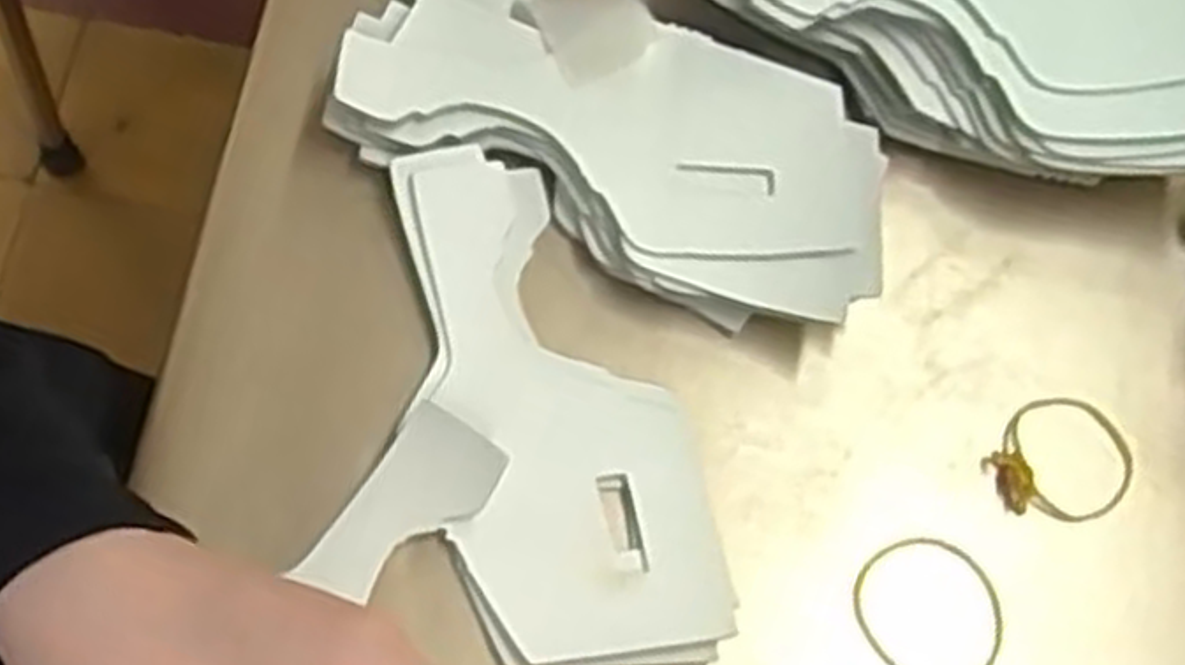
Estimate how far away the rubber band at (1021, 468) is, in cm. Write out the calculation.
Opposite edges: (981, 463), (1134, 463)
Real span ≈ 5.3 cm
Span in the image = 1134 − 981 = 153 px
Focal length ≈ 1290 px
Depth = focal length × real span / span in the image = 1290 × 5.3 / 153 = 44.7 cm
